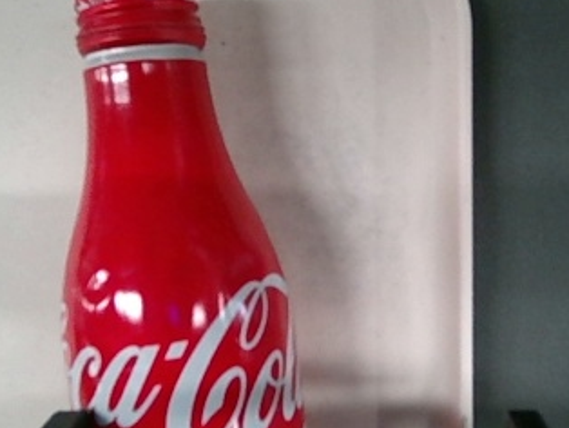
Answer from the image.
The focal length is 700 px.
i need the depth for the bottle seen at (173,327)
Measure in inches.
It's 5.5 in away.
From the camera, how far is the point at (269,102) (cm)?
Around 18.5 cm.
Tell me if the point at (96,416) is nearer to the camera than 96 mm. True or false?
false
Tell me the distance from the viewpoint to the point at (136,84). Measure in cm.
I'd estimate 14.6 cm.
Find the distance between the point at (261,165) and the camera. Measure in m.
Approximately 0.187 m.
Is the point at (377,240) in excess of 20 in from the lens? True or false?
false
